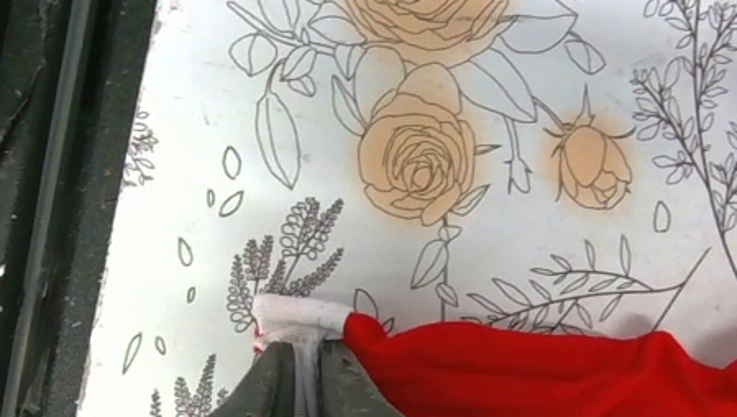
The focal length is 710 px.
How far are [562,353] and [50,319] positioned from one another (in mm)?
109

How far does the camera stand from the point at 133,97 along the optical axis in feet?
0.487

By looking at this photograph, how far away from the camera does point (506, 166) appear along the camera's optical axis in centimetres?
16.1

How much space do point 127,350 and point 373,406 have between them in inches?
2.58

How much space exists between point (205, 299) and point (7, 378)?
1.75 inches

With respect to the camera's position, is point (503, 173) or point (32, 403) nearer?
point (32, 403)

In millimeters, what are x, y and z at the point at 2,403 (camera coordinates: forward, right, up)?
(139, -77, -40)

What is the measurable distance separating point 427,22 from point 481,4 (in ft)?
0.042

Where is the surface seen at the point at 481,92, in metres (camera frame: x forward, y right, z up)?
(0.161, 0.024, 0.025)

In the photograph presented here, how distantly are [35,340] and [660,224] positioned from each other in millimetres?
140

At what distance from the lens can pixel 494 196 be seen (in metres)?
0.160

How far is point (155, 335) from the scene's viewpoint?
0.145 m

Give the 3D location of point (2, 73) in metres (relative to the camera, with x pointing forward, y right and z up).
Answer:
(0.142, -0.075, 0.028)

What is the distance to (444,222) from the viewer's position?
0.517 ft

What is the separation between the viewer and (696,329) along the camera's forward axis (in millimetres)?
166

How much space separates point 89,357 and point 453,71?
0.100 m

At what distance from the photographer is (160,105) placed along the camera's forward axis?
0.489 feet

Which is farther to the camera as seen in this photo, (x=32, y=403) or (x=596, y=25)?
(x=596, y=25)

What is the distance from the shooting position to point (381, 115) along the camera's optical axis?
0.515 ft

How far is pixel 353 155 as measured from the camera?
0.155 m
